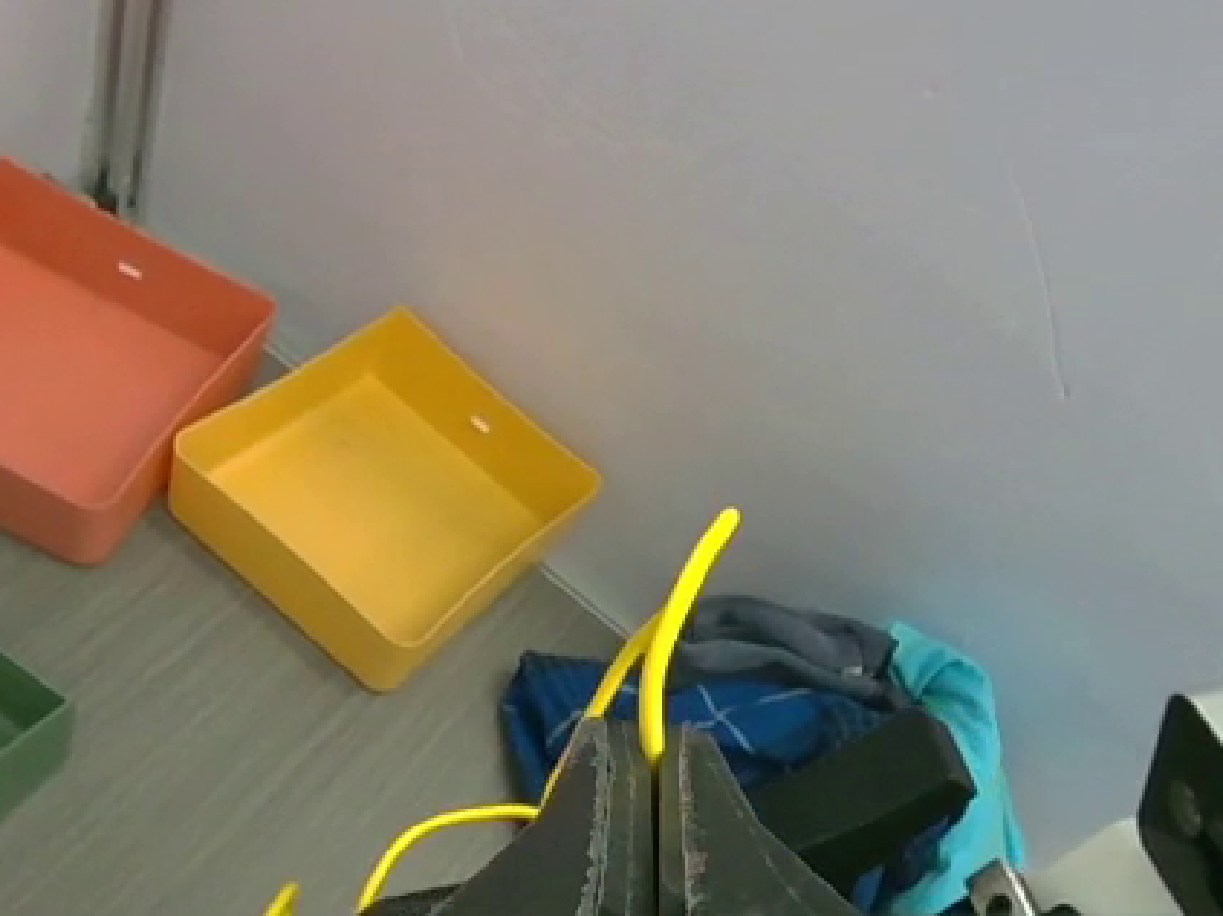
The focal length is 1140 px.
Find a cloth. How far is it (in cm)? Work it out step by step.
Pixel: (741, 637)
Endpoints: (790, 683), (801, 612)
Size in pixels = sqrt((801 - 790)^2 + (683 - 612)^2) = 72 px
Actual size: about 4.2 cm
Depth = focal length * actual size / size in pixels = 1140 * 4.2 / 72 = 66.5 cm
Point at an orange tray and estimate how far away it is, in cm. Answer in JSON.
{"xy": [21, 348], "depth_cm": 68.4}
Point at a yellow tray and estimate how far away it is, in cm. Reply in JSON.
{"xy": [374, 486], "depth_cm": 74.6}
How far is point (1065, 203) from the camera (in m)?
0.544
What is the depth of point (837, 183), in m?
0.588
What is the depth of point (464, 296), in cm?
74.0
